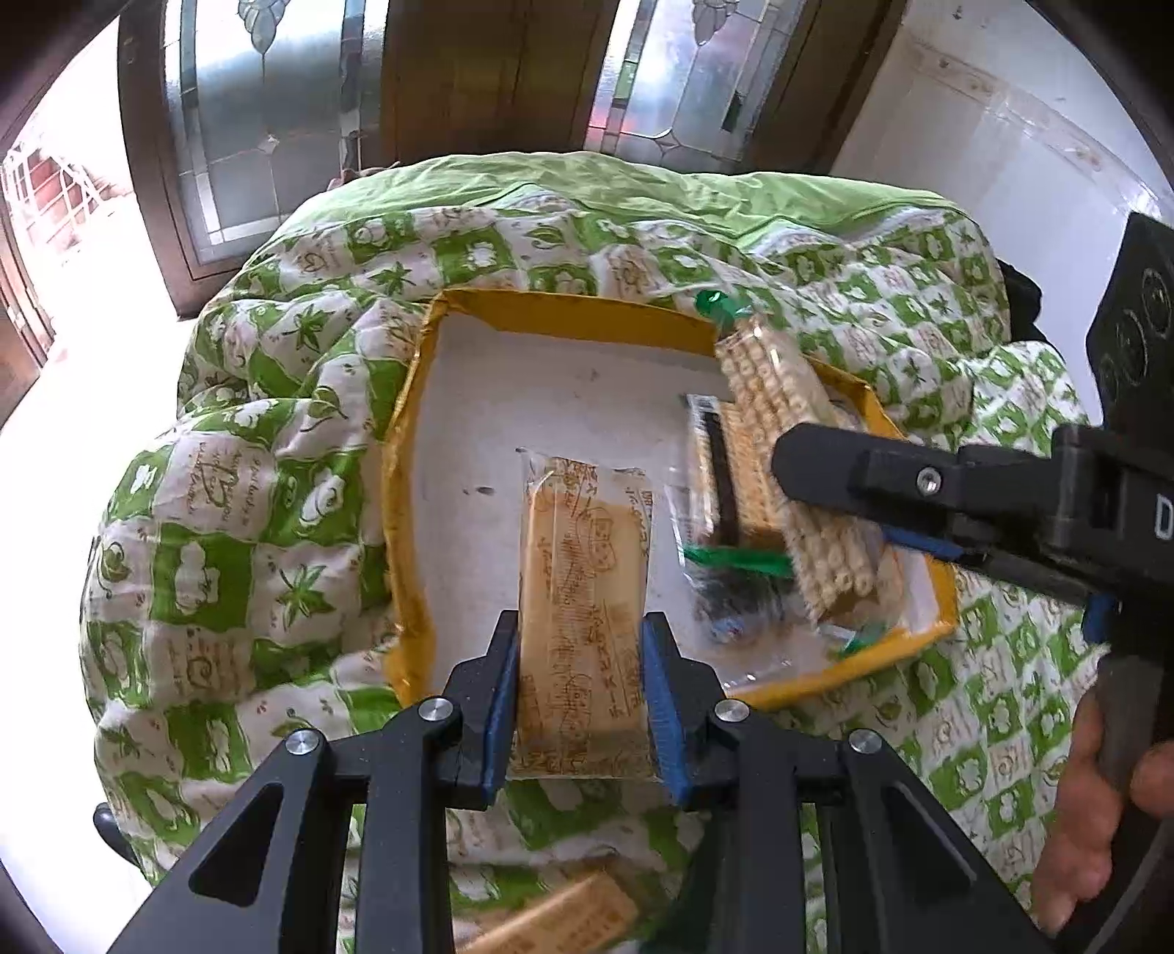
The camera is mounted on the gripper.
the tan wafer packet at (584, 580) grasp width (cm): 3
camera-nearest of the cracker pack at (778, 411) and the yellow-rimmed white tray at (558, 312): cracker pack
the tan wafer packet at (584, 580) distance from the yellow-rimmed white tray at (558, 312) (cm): 15
